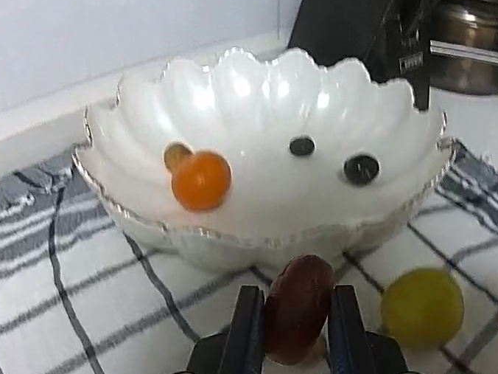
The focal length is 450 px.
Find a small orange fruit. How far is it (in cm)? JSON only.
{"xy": [202, 182], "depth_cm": 32.0}
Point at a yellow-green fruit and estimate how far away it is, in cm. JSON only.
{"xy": [423, 307], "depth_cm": 23.3}
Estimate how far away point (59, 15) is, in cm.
36.0
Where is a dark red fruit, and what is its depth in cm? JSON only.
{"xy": [297, 306], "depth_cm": 11.4}
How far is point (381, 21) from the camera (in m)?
0.405
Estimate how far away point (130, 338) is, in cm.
25.1
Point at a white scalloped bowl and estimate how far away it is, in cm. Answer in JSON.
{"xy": [124, 125], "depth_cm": 36.7}
